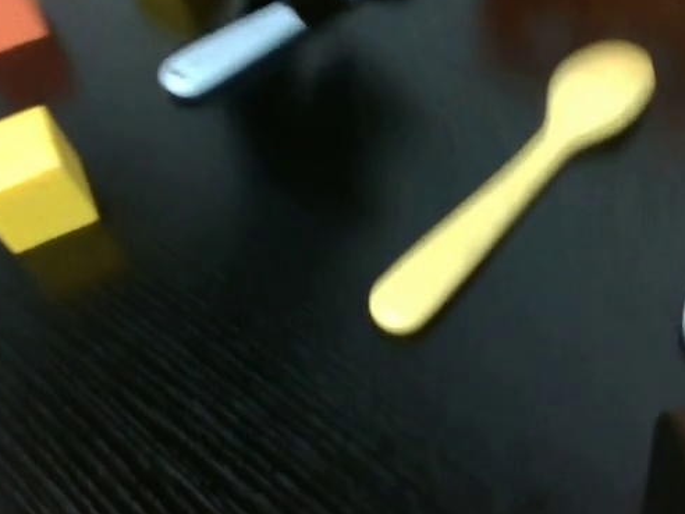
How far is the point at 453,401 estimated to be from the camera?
285mm

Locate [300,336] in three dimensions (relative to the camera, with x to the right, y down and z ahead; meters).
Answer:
(-0.015, 0.029, 0.307)

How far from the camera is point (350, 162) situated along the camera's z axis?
0.347 m

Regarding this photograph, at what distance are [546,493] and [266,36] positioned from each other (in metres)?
0.239

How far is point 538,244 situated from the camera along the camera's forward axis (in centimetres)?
31.4

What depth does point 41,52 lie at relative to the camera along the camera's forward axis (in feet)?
1.336

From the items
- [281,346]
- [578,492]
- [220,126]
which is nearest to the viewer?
[578,492]

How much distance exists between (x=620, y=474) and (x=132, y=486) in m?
0.158

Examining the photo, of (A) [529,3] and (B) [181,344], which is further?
(A) [529,3]

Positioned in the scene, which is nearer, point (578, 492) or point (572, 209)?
point (578, 492)

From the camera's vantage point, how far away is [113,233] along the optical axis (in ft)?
1.125

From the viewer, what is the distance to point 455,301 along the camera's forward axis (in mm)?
305

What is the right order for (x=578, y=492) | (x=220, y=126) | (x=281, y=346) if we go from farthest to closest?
(x=220, y=126)
(x=281, y=346)
(x=578, y=492)

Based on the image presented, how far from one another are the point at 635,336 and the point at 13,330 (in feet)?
0.743

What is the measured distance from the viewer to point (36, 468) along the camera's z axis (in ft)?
0.959

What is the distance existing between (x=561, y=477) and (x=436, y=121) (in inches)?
6.11

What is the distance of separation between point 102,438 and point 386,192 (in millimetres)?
139

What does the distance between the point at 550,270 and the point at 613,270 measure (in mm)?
22

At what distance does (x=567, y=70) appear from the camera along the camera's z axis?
357 mm

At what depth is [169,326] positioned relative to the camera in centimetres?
31.6

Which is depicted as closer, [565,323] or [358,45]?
[565,323]

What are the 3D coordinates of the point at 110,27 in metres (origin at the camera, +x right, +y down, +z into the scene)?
(-0.111, -0.110, 0.411)

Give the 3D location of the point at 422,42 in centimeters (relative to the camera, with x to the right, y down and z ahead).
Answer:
(3.6, -9.7, 37.8)
